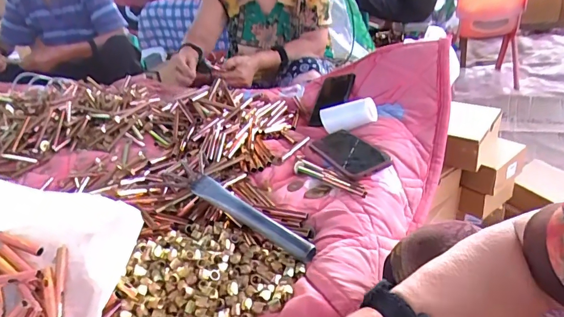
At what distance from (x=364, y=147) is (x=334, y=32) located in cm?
116.8

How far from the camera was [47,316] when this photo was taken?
1.352 feet

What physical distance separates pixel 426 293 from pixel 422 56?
0.62m

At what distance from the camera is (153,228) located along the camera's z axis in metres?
0.59

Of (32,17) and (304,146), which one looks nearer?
(304,146)

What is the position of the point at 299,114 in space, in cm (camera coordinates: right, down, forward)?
(3.7, -9.5, 86.3)

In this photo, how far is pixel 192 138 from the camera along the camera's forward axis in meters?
0.78

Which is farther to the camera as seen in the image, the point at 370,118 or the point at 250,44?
the point at 250,44

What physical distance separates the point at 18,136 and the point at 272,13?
743 mm

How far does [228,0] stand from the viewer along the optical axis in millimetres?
1197

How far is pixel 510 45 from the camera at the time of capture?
1.90m

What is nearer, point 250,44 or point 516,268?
point 516,268

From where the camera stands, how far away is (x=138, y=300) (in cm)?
43.4

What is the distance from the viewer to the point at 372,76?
2.802ft

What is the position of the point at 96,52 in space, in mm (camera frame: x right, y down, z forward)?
(-664, -378, 1439)

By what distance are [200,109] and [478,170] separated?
0.60 meters

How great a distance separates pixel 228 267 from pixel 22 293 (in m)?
0.22

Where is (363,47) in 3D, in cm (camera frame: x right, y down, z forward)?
(37.8, -51.1, 186.1)

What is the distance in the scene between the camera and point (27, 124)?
92.5 cm

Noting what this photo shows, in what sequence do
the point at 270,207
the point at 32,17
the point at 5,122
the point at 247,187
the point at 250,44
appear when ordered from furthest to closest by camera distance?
the point at 32,17 > the point at 250,44 > the point at 5,122 > the point at 247,187 > the point at 270,207

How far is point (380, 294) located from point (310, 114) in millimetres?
607

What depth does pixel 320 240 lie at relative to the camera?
0.51 m

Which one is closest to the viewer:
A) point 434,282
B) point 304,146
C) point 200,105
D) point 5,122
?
point 434,282
